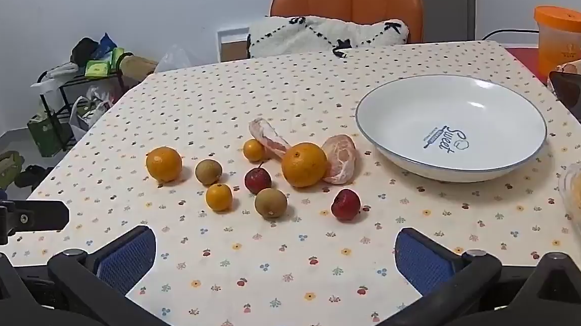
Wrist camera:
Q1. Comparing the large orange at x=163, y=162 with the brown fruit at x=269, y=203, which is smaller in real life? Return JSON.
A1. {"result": "brown fruit"}

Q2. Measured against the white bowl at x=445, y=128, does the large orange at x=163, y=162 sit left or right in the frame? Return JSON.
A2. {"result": "left"}

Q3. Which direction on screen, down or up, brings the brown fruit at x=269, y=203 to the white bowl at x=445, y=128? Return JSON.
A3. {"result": "up"}

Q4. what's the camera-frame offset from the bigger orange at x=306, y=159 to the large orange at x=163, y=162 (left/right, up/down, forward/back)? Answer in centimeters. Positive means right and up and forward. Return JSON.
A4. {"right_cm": -14.5, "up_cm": -0.6, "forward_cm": 4.7}

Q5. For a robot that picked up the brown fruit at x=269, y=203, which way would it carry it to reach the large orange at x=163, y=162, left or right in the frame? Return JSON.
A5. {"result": "left"}

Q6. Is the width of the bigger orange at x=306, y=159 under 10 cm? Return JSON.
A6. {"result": true}

